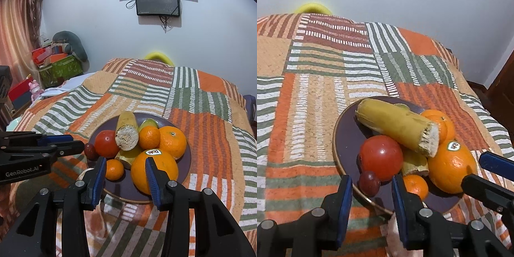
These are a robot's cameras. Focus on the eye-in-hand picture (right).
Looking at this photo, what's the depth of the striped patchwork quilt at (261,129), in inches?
About 7.0 in from the camera.
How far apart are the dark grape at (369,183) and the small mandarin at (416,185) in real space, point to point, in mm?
Approximately 51 mm.
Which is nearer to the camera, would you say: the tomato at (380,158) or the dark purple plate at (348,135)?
The tomato is in front.
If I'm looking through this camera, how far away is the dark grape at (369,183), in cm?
The dark grape at (369,183) sits about 14.8 cm away.
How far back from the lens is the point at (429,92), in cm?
Its depth is about 35.5 cm.
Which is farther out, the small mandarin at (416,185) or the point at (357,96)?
That's the point at (357,96).
